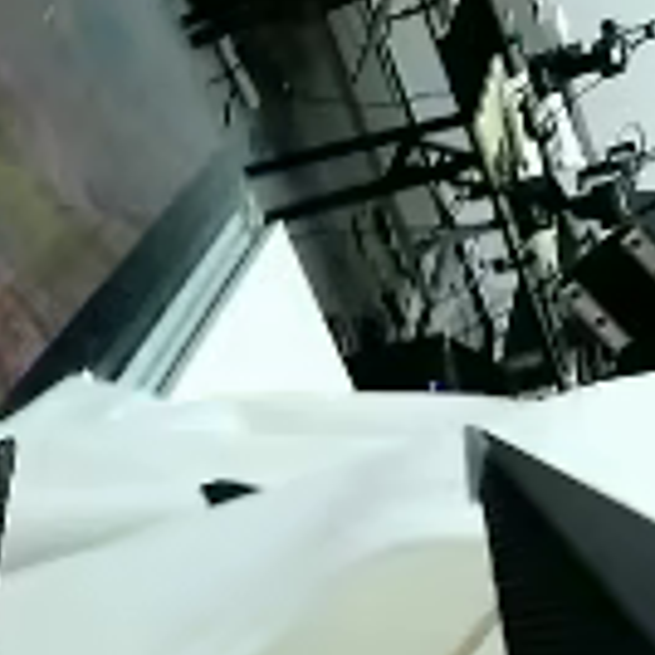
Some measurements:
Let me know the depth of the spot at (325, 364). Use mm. Around 1242 mm
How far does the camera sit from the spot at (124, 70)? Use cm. Around 98.6 cm
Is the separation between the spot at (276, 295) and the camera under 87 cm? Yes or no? No
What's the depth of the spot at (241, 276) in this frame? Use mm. Around 1106 mm
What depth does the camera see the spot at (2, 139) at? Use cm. Around 79.1 cm
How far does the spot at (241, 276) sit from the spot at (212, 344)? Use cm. Around 11.5 cm
